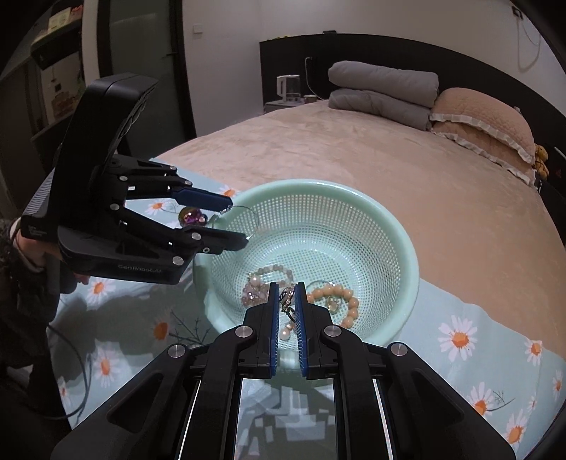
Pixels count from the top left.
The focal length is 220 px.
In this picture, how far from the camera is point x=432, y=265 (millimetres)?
252 millimeters
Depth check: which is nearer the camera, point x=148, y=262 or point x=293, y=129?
point x=148, y=262
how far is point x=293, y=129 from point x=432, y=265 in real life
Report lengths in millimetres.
647 millimeters
